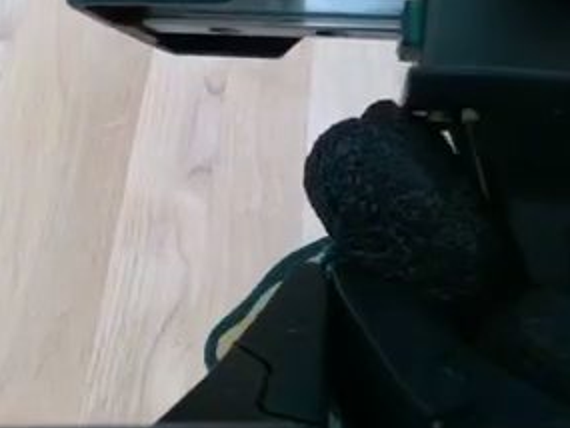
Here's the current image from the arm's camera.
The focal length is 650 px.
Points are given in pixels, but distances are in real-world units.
**Question:** So how far is point (75, 175) from point (549, 73)? Reply in plain English.
**Answer:** 28.9 cm or so.

**Question:** Range to point (373, 303)? Reply in plain English.
**Answer:** Somewhere near 8.9 cm.

**Question:** Calculate the distance from point (543, 173) to point (35, 195). Reply in plain English.
**Answer:** Close to 29.2 cm.

**Question:** whether point (75, 175) is farther from the viewer than point (543, 173)
(yes/no)
**Answer:** yes

**Question:** How far from the camera would you say point (513, 249) is? Reply in plain English.
**Answer:** The depth is 11.7 cm.

**Question:** What is the depth value of point (549, 73)? Reply in plain English.
**Answer:** It's about 10.1 cm away.

